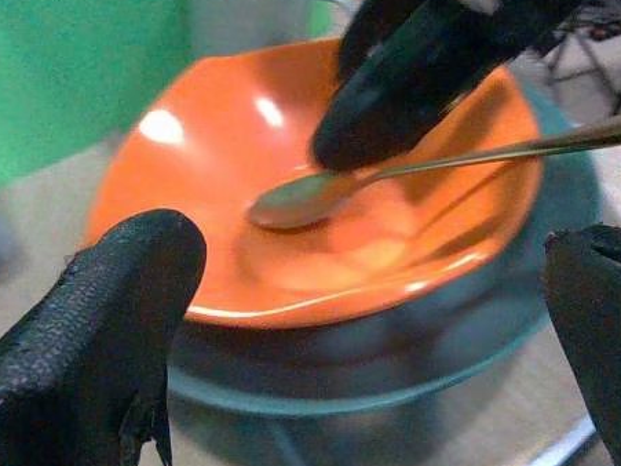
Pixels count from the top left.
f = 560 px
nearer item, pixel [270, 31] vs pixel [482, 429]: pixel [482, 429]
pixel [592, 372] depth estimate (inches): 3.3
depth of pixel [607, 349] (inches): 3.1
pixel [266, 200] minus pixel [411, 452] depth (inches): 3.6
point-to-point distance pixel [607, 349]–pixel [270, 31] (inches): 11.8
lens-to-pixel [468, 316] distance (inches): 8.1
